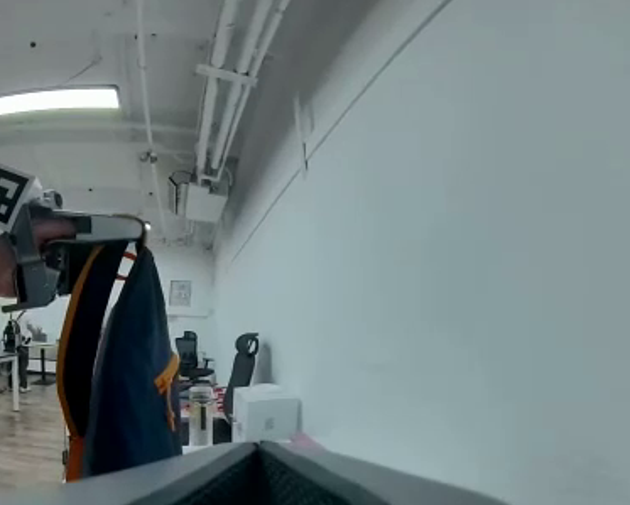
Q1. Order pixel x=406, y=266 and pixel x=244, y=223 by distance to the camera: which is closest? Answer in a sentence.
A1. Pixel x=406, y=266 is closer to the camera.

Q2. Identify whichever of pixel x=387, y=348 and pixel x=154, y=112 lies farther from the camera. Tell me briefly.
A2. Pixel x=154, y=112.

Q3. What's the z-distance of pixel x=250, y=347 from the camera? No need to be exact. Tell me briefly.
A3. 5 feet, roughly.

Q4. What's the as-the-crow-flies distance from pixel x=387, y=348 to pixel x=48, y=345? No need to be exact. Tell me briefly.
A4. approx 16 feet

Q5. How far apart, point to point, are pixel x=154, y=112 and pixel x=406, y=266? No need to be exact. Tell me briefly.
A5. Close to 10 feet.

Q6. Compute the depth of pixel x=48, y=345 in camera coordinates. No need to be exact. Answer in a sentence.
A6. I'd estimate 8 feet.

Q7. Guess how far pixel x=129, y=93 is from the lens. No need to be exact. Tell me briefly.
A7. Close to 7 feet.

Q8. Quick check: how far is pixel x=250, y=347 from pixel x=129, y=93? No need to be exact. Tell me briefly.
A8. Just about 9 feet.

